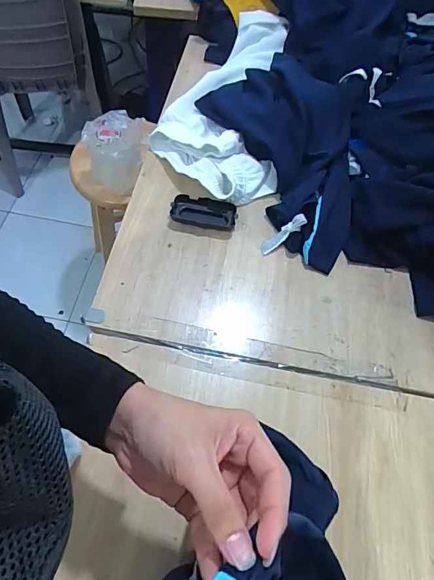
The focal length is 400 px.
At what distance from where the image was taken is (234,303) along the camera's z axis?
0.64 m

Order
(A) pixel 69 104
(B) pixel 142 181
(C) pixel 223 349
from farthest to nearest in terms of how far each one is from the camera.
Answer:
(A) pixel 69 104 > (B) pixel 142 181 > (C) pixel 223 349

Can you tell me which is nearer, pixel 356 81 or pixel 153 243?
pixel 153 243

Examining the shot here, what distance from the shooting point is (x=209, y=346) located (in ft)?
1.98

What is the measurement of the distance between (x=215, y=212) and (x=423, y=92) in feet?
1.39

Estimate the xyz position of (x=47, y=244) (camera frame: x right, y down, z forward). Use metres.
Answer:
(-0.759, -0.202, 1.767)

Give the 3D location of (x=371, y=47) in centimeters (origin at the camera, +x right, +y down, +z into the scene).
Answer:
(34.6, -54.4, 87.4)

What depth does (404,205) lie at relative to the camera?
0.66m

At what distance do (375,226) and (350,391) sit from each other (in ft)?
0.92

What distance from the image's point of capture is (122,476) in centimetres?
52.0

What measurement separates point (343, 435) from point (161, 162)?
55.0cm

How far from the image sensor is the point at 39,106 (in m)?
2.37

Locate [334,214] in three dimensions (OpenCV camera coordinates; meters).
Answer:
(0.202, -0.130, 0.694)

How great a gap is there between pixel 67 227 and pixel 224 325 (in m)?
1.32

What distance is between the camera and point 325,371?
0.60 meters

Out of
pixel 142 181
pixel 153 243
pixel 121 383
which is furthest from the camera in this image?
pixel 142 181

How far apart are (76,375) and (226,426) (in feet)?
0.44

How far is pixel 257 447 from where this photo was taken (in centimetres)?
31.1

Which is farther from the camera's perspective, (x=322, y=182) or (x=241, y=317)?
(x=322, y=182)

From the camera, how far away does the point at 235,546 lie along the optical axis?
268mm

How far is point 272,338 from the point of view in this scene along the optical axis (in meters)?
0.62

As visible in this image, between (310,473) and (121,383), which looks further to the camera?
(310,473)

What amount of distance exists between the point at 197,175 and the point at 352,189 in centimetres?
27.3
